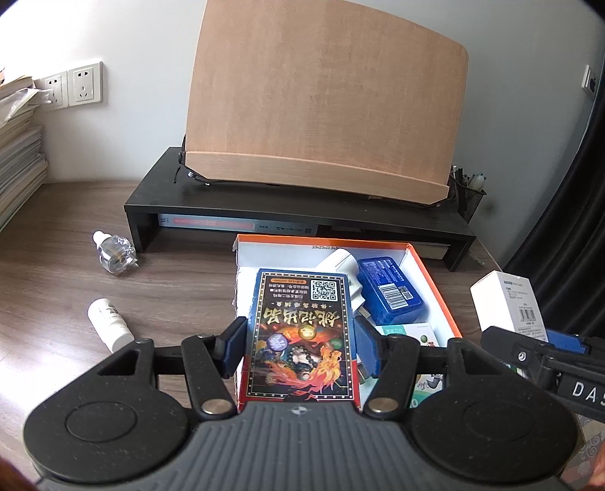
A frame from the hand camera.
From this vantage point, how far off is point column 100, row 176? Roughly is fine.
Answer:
~46 centimetres
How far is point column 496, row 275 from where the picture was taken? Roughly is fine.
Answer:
~15 centimetres
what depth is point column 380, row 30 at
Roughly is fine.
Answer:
~28 centimetres
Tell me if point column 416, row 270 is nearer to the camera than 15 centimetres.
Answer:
no
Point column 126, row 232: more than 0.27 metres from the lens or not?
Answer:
yes
